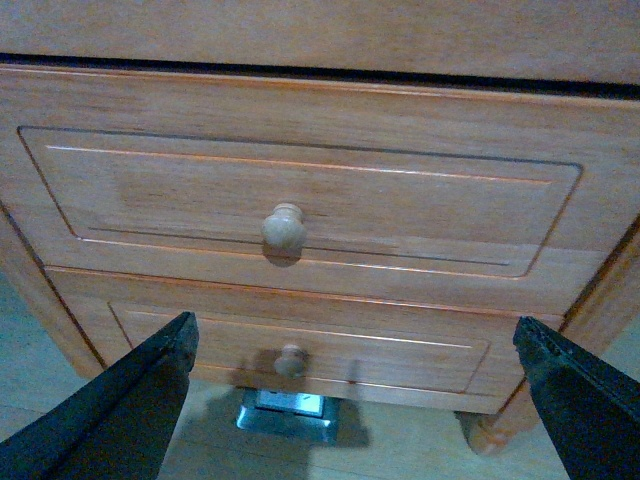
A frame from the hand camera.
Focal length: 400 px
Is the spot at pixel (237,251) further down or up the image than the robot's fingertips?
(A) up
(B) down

A

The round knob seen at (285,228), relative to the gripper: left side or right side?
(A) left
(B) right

A

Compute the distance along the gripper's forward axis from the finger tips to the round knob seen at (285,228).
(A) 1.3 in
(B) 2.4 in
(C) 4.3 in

C

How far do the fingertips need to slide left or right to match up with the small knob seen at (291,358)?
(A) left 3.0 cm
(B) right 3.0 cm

A

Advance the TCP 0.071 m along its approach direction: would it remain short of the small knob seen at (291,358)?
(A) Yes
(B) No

A

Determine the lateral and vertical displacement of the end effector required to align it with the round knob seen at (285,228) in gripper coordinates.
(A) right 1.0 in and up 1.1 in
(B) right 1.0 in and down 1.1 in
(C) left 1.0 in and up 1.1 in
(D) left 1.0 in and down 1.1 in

D

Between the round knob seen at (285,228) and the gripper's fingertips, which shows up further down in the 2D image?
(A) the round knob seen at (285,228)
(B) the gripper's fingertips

B

